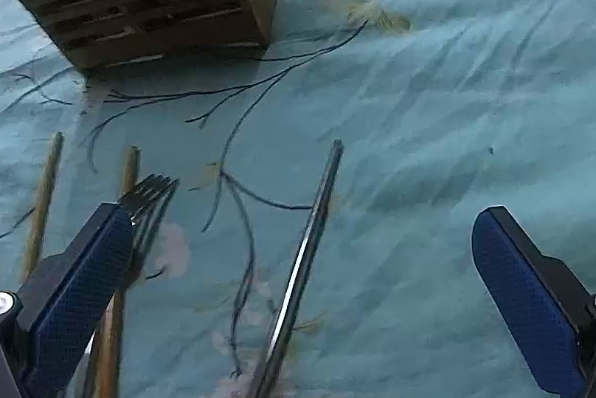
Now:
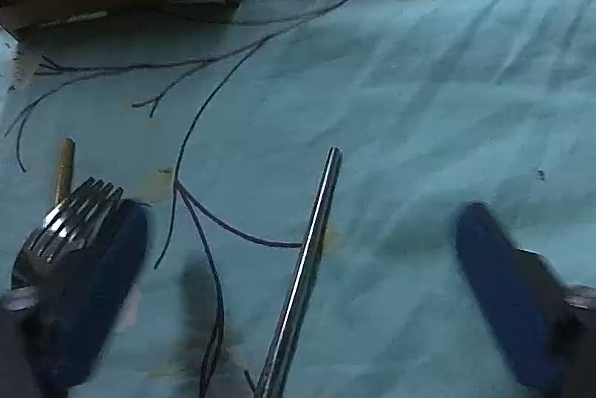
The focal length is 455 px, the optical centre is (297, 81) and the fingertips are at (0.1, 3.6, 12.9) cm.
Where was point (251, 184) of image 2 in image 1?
[278, 168]
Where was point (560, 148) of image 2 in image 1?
[510, 132]
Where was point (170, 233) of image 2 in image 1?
[216, 207]
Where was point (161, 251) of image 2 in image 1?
[208, 219]
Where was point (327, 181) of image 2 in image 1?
[332, 163]
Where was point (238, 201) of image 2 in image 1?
[269, 180]
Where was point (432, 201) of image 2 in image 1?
[410, 171]
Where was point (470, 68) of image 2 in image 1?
[441, 80]
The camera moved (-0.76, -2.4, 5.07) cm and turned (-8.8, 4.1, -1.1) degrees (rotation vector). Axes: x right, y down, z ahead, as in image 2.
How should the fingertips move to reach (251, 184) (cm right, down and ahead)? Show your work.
Match in image 1: (278, 168)
Lens distortion: small
Corrected for the turn = (278, 168) rotated by (8.8, -4.1, 1.1) degrees = (245, 97)
Parallax in y = 97 - 184 = -87 px
Pixels from centre = 97 - 81 = 16 px
Depth = (focal length × move down - pixels from centre × move ahead) / parallax = (455 × (-2.4) - 16 × 5.07) / (-87) = (-1092 - 81.12) / (-87) = -1173.12 / (-87) = 13.5 cm
Right of the camera = (x - centre x) × depth / focal length = (251 - 297) × 13.5 / 455 = -1.4 cm
Down from the camera = (y - centre y) × depth / focal length = (184 - 81) × 13.5 / 455 = 3.1 cm
Offset = (right, down, depth) - fingertips = (-1.4, 3.1, 13.5) - (0.1, 3.6, 12.9) = (-1.5, -0.5, 0.6) cm
Between the fingers? maybe
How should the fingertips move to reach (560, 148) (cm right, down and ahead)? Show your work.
Match in image 1: (510, 132)
Lens distortion: too large to triangulate
Depth by eye ≈ 11.5 cm
Right of the camera ≈ 7.6 cm
Down from the camera ≈ 2.0 cm
Offset = (right, down, depth) - fingertips = (7.6, 2.0, 11.5) - (0.1, 3.6, 12.9) = (7.5, -1.6, -1.4) cm
Between the fingers? no
